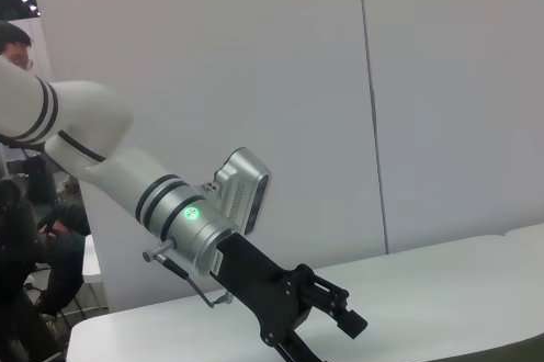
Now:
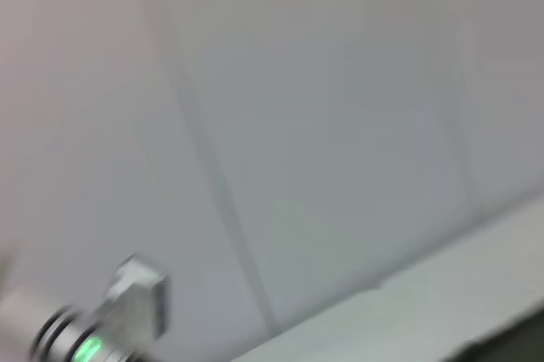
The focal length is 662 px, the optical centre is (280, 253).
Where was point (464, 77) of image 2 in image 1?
out of view
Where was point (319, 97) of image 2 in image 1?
[481, 27]
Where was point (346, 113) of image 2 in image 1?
[503, 50]
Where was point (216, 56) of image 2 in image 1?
out of view
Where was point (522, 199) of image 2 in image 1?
out of view
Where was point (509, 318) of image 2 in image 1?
out of view
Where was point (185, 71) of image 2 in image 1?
out of view
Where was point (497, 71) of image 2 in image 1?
out of view
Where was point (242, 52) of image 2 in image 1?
out of view
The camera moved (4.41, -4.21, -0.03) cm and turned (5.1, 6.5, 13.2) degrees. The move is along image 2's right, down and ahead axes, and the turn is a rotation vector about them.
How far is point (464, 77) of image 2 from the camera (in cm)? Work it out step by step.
Same point in image 1: out of view, so can't triangulate
Depth ≈ 107.6 cm
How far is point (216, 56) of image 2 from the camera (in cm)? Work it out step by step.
Same point in image 1: out of view, so can't triangulate
Depth ≈ 92.9 cm
